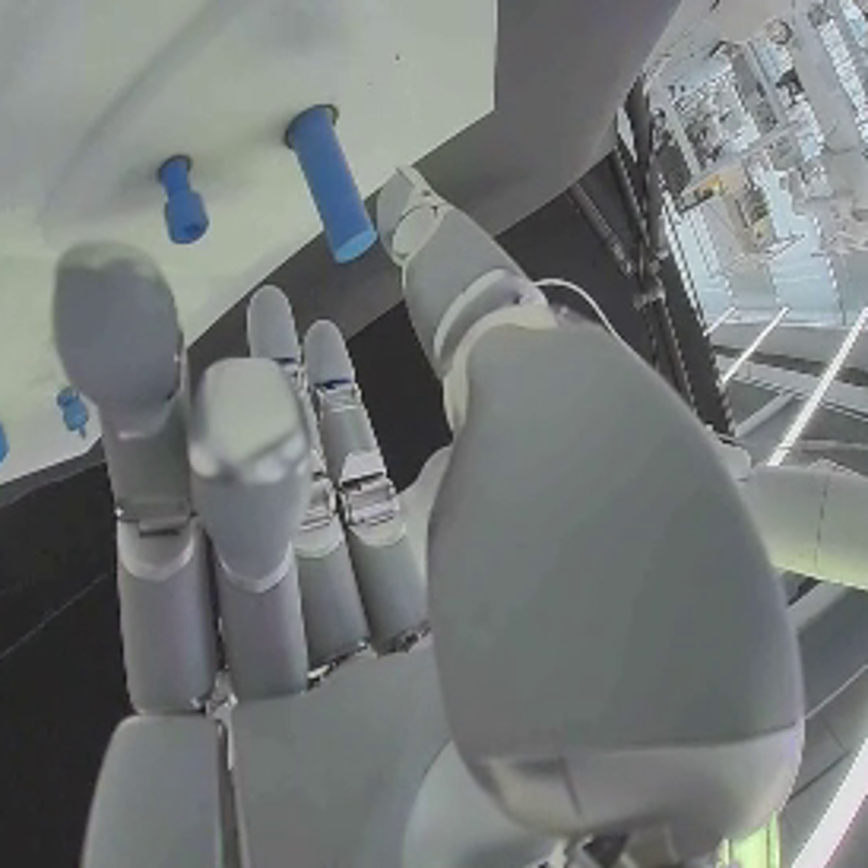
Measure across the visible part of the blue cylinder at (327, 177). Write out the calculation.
Actual span ≈ 4.5 cm
Edge pixels: (306, 113), (355, 257)
Span in the image = √((355 − 306)² + (257 − 113)²) = 152 px
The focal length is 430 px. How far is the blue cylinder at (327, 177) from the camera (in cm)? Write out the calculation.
Depth = focal length × actual span ÷ span in the image = 430 × 4.5 ÷ 152 = 12.7 cm
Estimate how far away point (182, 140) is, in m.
0.104
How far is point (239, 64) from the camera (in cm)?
9.5
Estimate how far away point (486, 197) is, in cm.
40.0
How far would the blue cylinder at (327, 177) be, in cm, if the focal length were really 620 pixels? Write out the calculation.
Depth = focal length × actual span ÷ span in the image = 620 × 4.5 ÷ 152 = 18.4 cm
